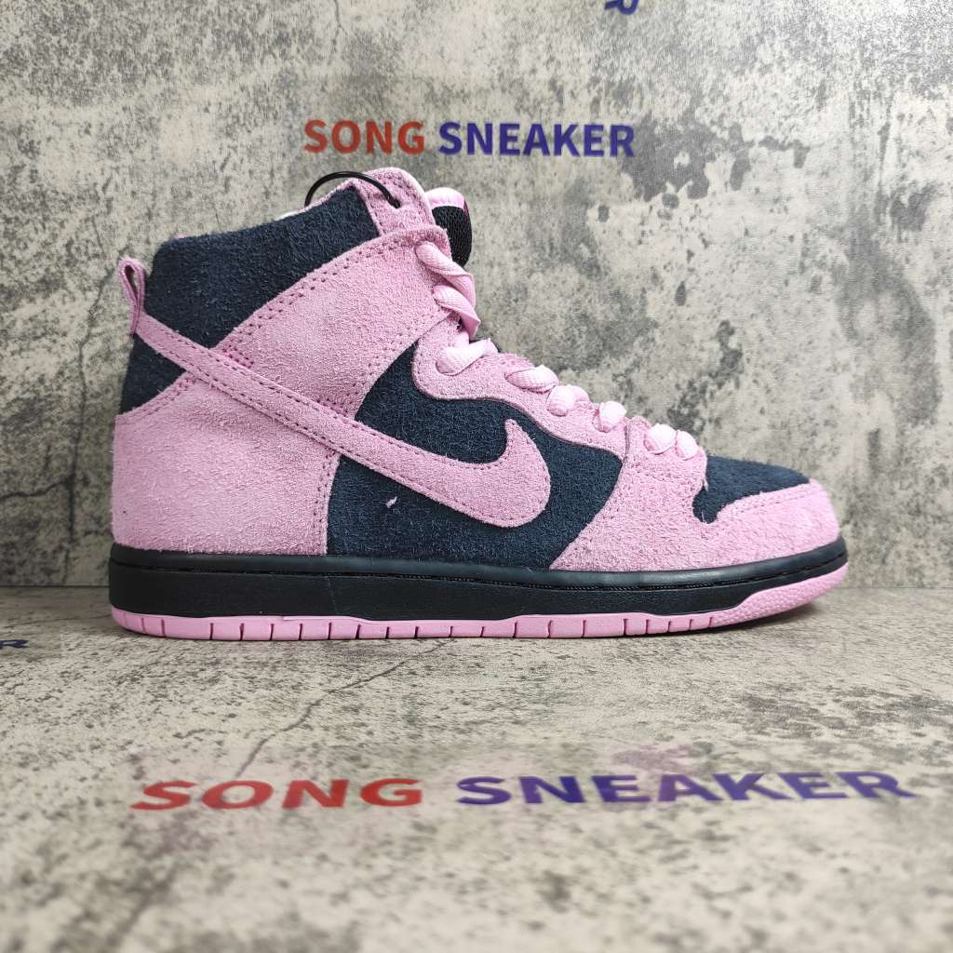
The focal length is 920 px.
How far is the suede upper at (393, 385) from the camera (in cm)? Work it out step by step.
Edges: (114, 463), (827, 493)
Real size ≈ 28.6 cm
Size in pixels = √((827 - 114)² + (493 - 463)²) = 714 px
Depth = focal length × real size / size in pixels = 920 × 28.6 / 714 = 36.9 cm
